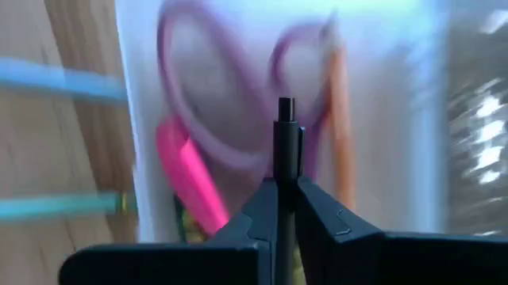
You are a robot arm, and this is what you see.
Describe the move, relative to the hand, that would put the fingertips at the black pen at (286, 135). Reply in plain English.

Move the gripper 0.001 metres to the right, 0.024 metres up and 0.003 metres back.

